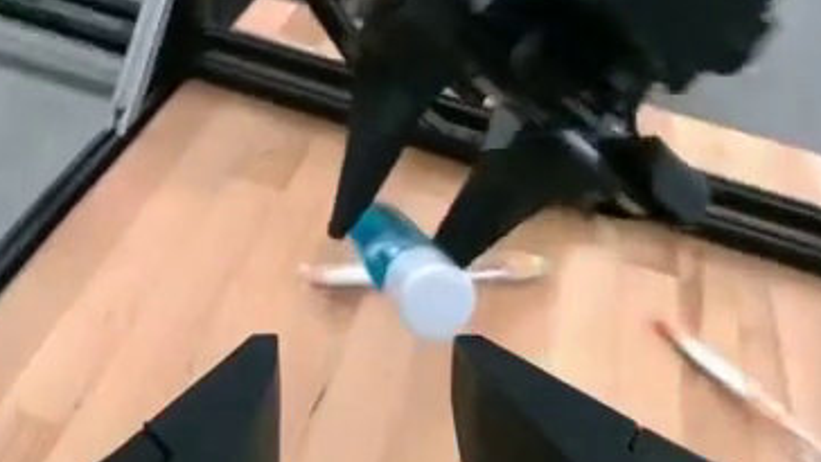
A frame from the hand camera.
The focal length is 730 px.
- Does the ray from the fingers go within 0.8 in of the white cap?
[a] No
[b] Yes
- [a]
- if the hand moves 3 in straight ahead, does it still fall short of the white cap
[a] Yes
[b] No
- [a]
